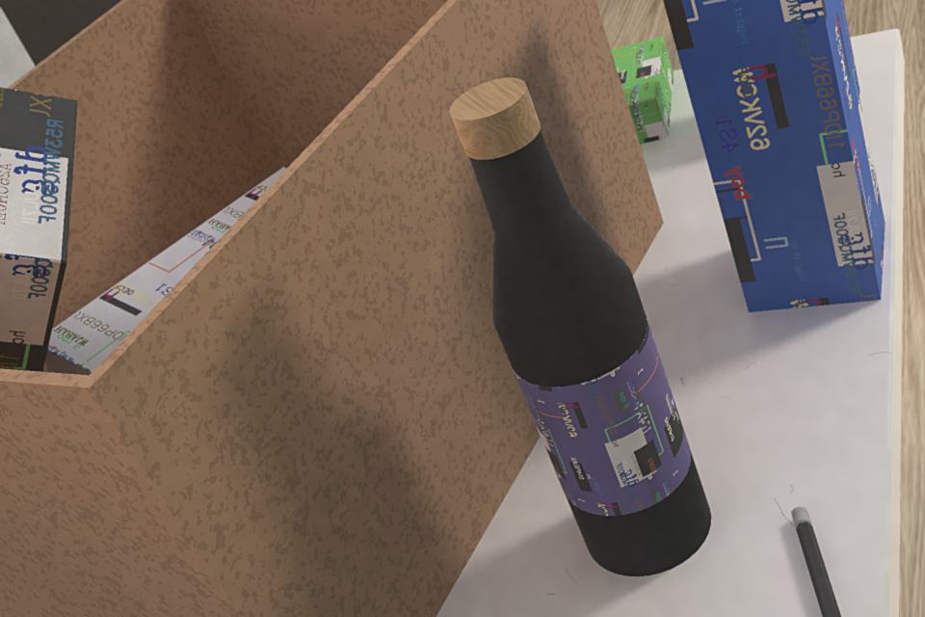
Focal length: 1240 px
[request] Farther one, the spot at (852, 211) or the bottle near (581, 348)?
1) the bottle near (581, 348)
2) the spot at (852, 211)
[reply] 2) the spot at (852, 211)
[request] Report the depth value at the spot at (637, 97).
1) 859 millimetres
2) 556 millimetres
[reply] 1) 859 millimetres
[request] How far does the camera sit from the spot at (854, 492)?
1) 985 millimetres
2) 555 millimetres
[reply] 2) 555 millimetres
